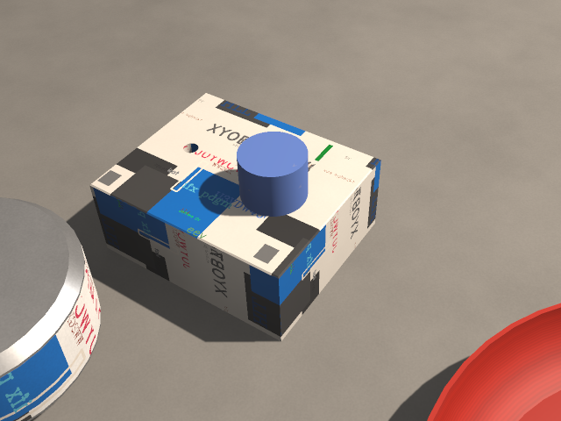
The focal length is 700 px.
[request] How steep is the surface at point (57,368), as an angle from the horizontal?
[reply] 90°
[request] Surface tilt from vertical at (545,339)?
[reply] 46°
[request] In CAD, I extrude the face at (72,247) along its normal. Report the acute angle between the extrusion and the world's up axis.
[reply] 44°
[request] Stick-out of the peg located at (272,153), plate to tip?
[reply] 2 cm
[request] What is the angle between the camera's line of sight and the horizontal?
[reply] 44°
